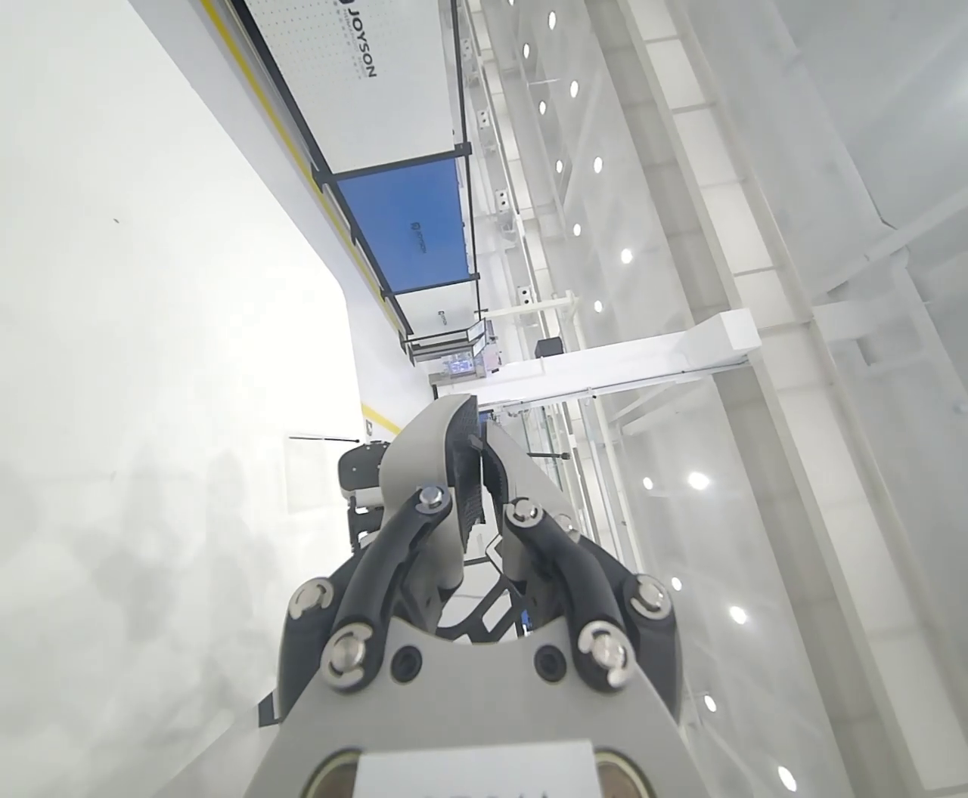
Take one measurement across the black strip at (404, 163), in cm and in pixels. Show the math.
Physical size ≈ 93.6 cm
Endpoints: (327, 182), (470, 147)
Size in pixels = sqrt((470 - 327)^2 + (182 - 147)^2) = 147 px
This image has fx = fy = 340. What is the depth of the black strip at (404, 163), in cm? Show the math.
Depth = focal length * physical size / size in pixels = 340 * 93.6 / 147 = 216.5 cm
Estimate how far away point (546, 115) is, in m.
5.776
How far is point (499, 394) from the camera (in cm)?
410.2
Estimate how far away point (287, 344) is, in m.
0.433
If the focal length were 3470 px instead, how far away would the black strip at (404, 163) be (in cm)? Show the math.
Depth = focal length * physical size / size in pixels = 3470 * 93.6 / 147 = 2209.5 cm
